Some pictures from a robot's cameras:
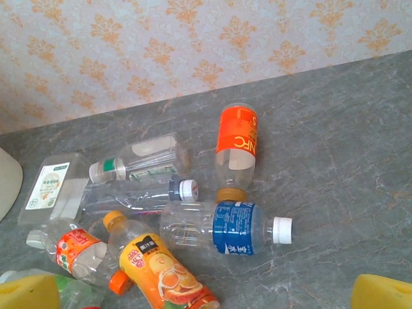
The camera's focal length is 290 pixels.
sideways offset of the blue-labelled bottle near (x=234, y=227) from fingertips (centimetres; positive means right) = 3.5
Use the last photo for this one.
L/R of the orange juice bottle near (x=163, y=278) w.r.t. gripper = left
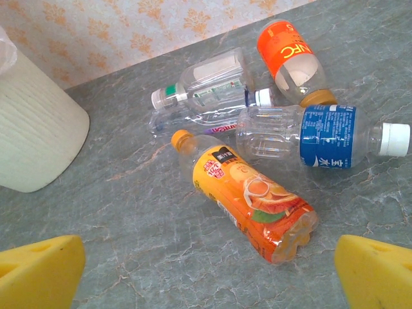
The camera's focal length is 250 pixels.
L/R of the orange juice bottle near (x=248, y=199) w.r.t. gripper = right
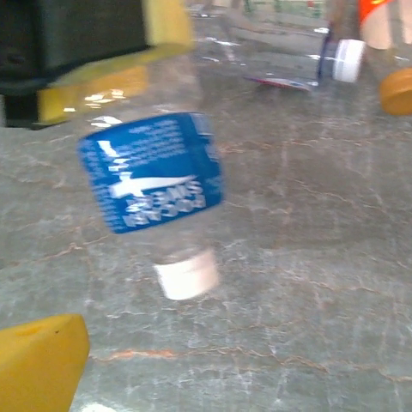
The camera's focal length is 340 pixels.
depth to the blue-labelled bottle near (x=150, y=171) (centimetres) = 14.7
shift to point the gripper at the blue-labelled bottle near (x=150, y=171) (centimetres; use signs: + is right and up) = (-4.5, 2.1)
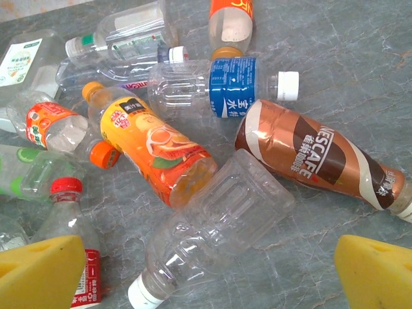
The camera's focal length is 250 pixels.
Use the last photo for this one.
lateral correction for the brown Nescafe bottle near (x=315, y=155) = right
